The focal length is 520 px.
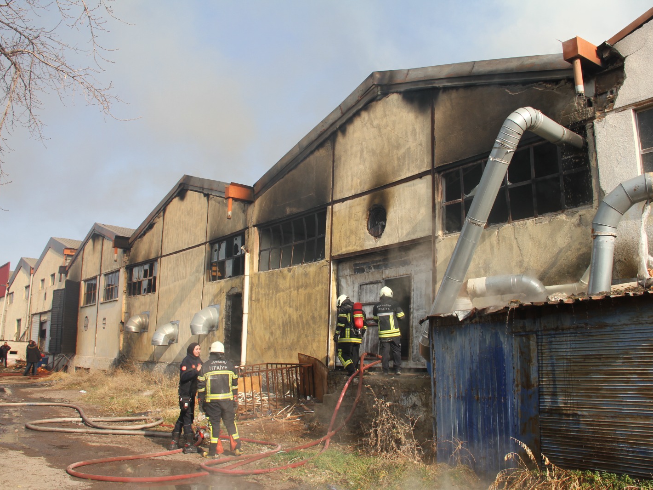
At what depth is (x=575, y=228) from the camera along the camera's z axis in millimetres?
7190

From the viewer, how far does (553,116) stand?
25.1ft

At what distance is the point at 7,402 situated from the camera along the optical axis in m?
13.2

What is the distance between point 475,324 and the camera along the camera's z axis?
6311 millimetres

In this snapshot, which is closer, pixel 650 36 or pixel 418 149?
pixel 650 36

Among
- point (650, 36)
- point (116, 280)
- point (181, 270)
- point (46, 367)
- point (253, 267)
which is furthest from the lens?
point (46, 367)

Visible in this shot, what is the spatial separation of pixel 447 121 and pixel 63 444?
8.44 metres

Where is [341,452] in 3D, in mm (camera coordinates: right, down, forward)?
(214, 2914, 7310)

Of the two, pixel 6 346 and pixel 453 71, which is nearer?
pixel 453 71

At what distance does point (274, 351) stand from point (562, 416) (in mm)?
8234

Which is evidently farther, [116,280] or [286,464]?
[116,280]

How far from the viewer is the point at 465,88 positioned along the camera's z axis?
9.02 meters

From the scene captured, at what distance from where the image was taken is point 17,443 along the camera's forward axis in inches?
333

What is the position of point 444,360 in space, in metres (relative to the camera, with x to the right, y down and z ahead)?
(1.51, 1.47, 6.66)

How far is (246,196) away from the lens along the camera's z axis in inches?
560

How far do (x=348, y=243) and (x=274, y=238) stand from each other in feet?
10.9

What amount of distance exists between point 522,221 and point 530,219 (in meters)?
0.15

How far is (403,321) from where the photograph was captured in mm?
9907

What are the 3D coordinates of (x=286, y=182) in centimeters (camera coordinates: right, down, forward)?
(-102, -158, 1326)

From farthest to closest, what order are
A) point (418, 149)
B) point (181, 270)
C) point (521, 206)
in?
point (181, 270) → point (418, 149) → point (521, 206)

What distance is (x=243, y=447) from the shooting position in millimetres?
7995

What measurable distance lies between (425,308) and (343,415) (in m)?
2.32

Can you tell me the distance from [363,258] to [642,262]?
549 centimetres
